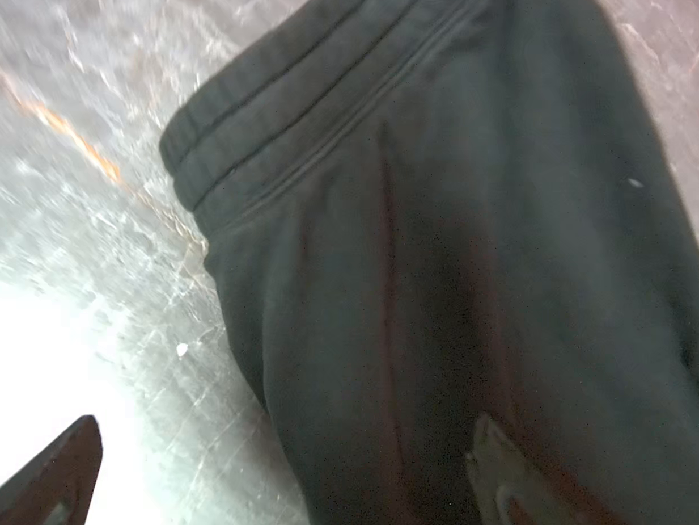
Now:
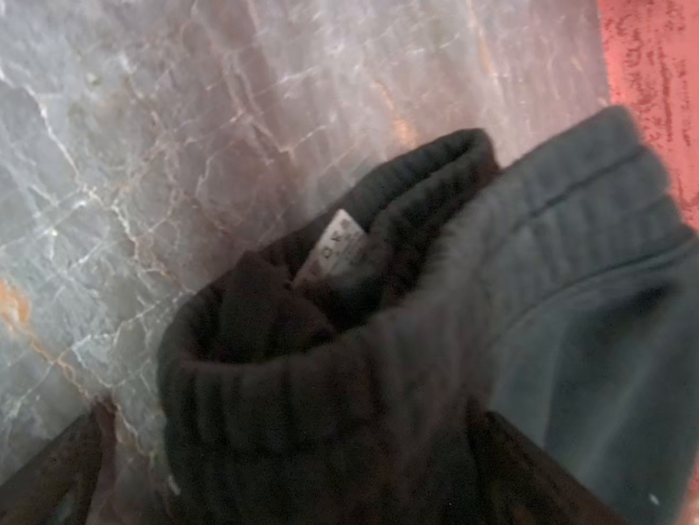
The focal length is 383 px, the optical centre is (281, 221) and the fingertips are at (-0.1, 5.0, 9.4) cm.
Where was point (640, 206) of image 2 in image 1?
out of view
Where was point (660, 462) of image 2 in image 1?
[620, 144]
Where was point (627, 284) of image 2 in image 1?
out of view
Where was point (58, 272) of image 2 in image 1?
[127, 151]
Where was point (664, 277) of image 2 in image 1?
out of view
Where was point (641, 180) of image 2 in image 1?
out of view
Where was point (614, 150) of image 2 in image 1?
out of view
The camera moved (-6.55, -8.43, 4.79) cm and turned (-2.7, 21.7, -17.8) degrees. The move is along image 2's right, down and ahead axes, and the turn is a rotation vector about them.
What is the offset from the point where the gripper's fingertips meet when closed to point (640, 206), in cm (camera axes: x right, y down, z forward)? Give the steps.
Match in image 1: out of view, so can't triangulate
Depth by eye: about 11.3 cm
Right of the camera = (x - centre x) * depth / focal length = (640 - 281) * 11.3 / 383 = 10.6 cm
Down from the camera = (y - centre y) * depth / focal length = (206 - 221) * 11.3 / 383 = -0.4 cm
Offset = (right, down, depth) - fingertips = (10.6, -0.4, 11.3) - (-0.1, 5.0, 9.4) = (10.7, -5.4, 1.9) cm
Between the fingers? no
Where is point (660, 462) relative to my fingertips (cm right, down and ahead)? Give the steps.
Match in image 1: (620, 144)
Lens distortion: small
Corrected for the turn = (620, 144) rotated by (2.7, -21.7, 17.8) degrees = (429, 209)
Disparity in y = 209 - 462 = -253 px
Pixels from centre = 209 - 221 = -12 px
Depth = (focal length * move down - pixels from centre * move ahead) / disparity = (383 * (-8.43) - (-12) * 4.79) / (-253) = (-3228.69 - (-57.48)) / (-253) = -3171.21 / (-253) = 12.5 cm
Right of the camera: about 12.4 cm
Down from the camera: about 7.4 cm
Offset = (right, down, depth) - fingertips = (12.4, 7.4, 12.5) - (-0.1, 5.0, 9.4) = (12.5, 2.4, 3.1) cm
Between the fingers? no
